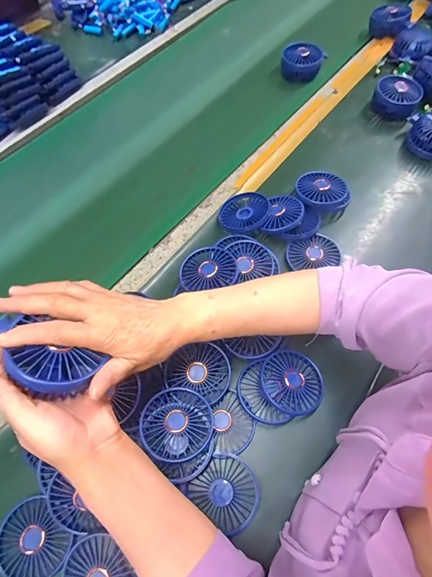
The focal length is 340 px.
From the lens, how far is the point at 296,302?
0.383m

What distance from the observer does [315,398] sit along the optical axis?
17.46 inches

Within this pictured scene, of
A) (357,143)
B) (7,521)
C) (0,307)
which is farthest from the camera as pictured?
(357,143)

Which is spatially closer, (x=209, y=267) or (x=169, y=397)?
(x=169, y=397)

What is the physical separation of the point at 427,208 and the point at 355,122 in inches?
9.28

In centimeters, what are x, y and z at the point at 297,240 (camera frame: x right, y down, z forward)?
(13.2, -7.6, 56.0)

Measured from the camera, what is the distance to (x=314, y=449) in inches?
17.61

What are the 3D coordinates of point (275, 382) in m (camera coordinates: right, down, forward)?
(0.079, 0.125, 0.447)

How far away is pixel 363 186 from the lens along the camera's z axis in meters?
0.627

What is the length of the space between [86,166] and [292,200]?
0.446 m

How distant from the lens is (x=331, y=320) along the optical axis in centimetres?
39.1

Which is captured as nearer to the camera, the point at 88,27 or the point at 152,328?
the point at 152,328

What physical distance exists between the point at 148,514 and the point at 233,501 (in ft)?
0.481

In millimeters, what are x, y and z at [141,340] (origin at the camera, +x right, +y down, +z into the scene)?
(-71, 50, 326)

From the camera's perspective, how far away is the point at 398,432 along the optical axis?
278mm

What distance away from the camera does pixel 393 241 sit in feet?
1.848

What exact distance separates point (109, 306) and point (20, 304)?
0.250 ft

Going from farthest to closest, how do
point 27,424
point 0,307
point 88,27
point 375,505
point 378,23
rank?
point 88,27 → point 378,23 → point 0,307 → point 27,424 → point 375,505

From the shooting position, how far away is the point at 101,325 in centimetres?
31.2

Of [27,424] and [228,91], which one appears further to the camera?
[228,91]

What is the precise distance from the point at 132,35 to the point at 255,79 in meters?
0.320

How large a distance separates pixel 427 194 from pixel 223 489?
22.68 inches

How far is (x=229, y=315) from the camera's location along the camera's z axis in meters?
0.365
